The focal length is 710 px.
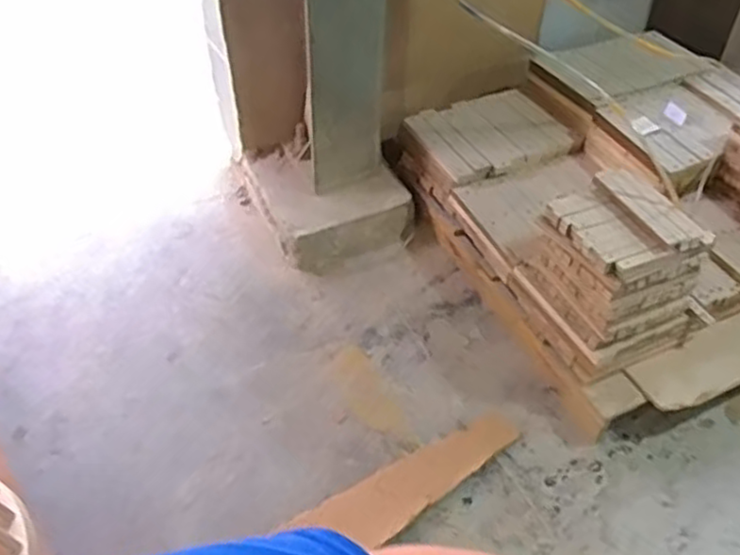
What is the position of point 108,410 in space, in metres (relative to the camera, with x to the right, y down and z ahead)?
(-0.567, 0.290, 1.621)

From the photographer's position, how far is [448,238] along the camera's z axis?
1.99 meters

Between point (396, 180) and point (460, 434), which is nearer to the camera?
point (460, 434)

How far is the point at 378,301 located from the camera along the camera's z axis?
6.122ft

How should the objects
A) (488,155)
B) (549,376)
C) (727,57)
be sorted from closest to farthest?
(549,376) < (488,155) < (727,57)

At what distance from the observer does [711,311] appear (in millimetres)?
1580

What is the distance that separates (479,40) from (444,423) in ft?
3.83

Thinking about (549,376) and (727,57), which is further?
(727,57)

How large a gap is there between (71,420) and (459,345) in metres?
0.89

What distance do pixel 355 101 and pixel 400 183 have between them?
11.87 inches

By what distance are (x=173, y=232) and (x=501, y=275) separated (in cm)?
90.1

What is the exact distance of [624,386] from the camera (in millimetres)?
1524

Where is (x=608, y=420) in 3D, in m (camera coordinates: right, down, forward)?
(0.515, 0.310, 1.510)

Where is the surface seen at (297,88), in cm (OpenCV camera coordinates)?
(-20.6, -54.4, 206.1)

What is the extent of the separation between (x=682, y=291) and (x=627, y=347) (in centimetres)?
16.8

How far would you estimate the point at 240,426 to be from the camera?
160.3 centimetres

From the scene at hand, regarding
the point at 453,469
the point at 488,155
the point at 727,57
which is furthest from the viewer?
the point at 727,57

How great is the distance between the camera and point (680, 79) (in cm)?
198.1

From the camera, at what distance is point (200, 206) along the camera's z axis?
2098 millimetres

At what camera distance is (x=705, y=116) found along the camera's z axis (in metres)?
1.85

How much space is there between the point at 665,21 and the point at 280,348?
174.1 centimetres

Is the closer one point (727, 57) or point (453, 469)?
point (453, 469)

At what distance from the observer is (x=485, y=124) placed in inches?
78.31
